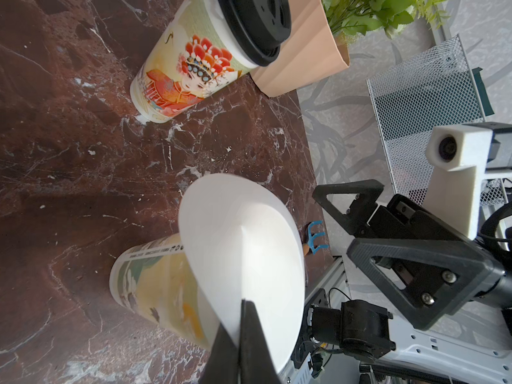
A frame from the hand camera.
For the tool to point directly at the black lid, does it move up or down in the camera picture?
up

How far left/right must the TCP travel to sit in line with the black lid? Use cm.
right 1.3 cm

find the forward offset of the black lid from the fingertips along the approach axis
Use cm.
13.5 cm

